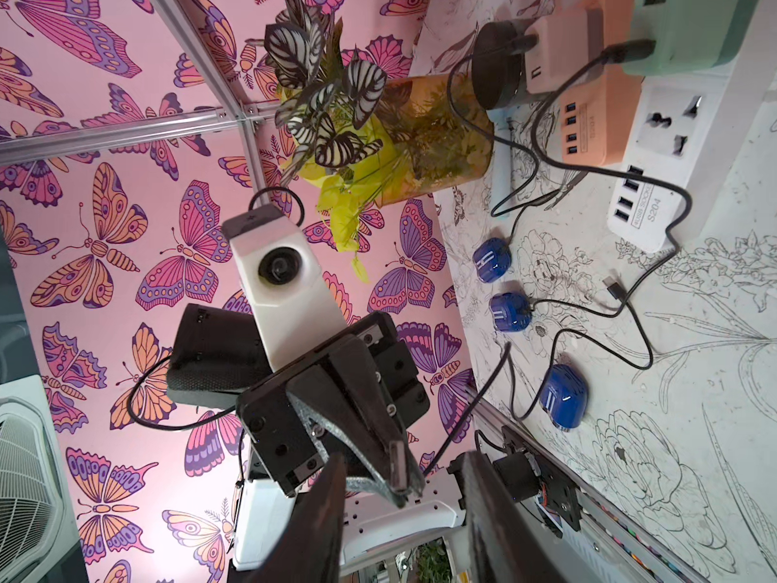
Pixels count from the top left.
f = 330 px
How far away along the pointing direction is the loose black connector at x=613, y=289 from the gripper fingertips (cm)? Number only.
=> 21.3
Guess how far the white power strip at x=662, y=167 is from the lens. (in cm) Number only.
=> 20.8
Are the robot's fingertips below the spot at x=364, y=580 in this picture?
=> no
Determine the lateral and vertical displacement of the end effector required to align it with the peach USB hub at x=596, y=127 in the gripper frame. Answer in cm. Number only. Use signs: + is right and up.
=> [14.5, 7.7]
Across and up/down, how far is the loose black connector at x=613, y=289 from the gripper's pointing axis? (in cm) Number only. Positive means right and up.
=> [19.5, -5.2]
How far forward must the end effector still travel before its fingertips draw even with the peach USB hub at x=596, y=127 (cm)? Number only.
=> 21.2
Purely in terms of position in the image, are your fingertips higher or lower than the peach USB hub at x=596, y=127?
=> lower
